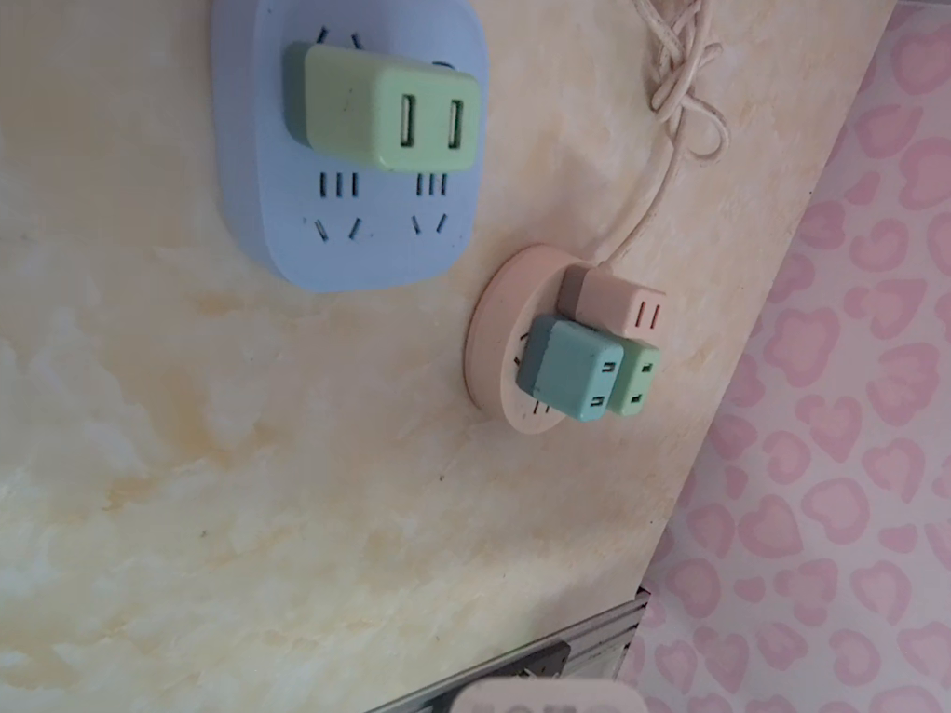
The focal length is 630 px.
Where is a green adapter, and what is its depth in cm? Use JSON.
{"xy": [384, 111], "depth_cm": 16.8}
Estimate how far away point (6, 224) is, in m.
0.176
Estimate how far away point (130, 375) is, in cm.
21.7
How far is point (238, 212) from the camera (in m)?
0.210
